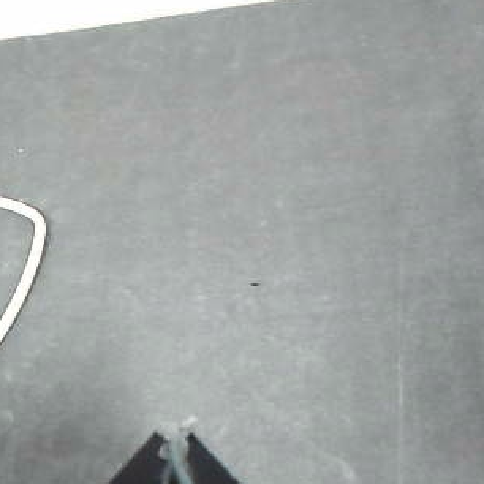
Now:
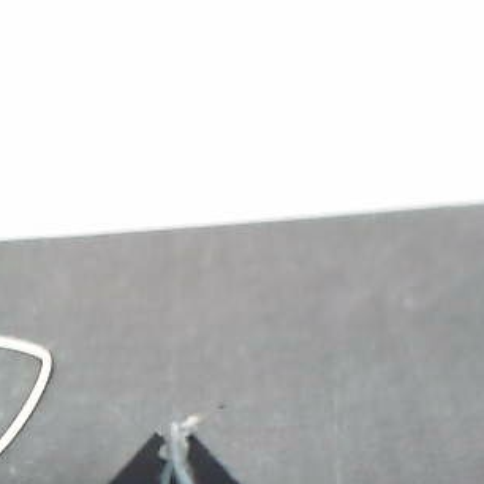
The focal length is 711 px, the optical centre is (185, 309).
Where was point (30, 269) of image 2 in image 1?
[14, 89]
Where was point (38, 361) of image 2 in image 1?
[30, 224]
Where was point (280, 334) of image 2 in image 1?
[332, 175]
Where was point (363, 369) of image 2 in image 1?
[438, 224]
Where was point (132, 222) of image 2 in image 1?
[139, 8]
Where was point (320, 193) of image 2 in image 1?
out of view
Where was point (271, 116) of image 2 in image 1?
out of view
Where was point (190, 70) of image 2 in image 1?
out of view
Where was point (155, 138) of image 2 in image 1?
out of view
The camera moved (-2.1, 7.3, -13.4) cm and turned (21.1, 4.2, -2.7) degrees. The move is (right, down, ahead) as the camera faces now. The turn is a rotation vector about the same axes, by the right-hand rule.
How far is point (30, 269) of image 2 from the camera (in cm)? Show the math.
Match in image 1: (14, 89)
Lens distortion: small
Without the rotation = (14, 89) rotated by (-21.1, -4.2, 2.7) degrees = (-29, 347)
Disparity in y = 347 − 269 = 78 px
Pixels from centre = 347 − 309 = 38 px
Depth = (focal length × move down − pixels from centre × move ahead) ÷ disparity = (711 × 7.3 − 38 × (-13.4)) ÷ 78 = (5190.3 − (-509.2)) ÷ 78 = 5699.5 ÷ 78 = 73.1 cm
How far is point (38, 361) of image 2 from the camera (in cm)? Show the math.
Match in image 1: (30, 224)
Lens distortion: small
Without the rotation = (30, 224) rotated by (-21.1, -4.2, 2.7) degrees = (-32, 482)
Disparity in y = 482 − 361 = 121 px
Pixels from centre = 482 − 309 = 173 px
Depth = (focal length × move down − pixels from centre × move ahead) ÷ disparity = (711 × 7.3 − 173 × (-13.4)) ÷ 121 = (5190.3 − (-2318.2)) ÷ 121 = 7508.5 ÷ 121 = 62.1 cm
